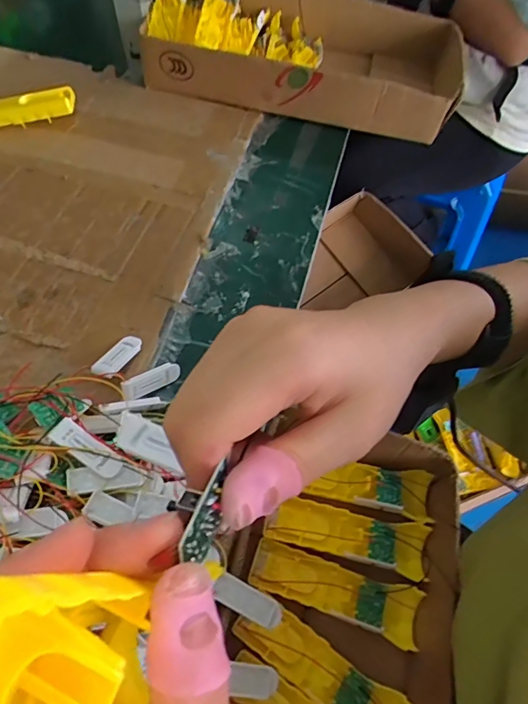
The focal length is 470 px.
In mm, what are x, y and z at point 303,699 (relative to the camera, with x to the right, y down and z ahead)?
(32, 285, 373)

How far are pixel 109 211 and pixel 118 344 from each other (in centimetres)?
19.2

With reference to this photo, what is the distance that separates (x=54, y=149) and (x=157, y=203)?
0.162m

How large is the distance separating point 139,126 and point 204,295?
29.2 centimetres

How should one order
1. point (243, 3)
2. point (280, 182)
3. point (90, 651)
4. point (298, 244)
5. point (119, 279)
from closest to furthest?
1. point (90, 651)
2. point (119, 279)
3. point (298, 244)
4. point (280, 182)
5. point (243, 3)

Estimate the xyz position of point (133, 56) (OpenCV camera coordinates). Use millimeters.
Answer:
(-188, -429, 692)

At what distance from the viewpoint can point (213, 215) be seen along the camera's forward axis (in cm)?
55.9

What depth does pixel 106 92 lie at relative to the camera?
67.7 cm

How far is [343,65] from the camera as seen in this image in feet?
2.487

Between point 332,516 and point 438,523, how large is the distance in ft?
0.345

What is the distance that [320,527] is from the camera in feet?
1.436

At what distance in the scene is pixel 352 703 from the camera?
0.378 m

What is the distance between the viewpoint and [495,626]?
0.991 feet

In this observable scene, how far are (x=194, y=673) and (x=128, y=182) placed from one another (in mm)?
570

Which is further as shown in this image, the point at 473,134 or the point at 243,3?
the point at 473,134

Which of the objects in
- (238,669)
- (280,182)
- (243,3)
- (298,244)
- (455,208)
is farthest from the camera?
(455,208)

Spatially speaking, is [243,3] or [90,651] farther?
[243,3]

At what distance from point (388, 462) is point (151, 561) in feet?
1.278

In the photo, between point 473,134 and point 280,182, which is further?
point 473,134

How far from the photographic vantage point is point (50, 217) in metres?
0.540

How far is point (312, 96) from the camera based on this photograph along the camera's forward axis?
2.027ft

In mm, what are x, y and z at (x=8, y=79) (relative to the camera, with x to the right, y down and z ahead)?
(-368, -393, 693)

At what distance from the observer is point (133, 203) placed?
559 mm
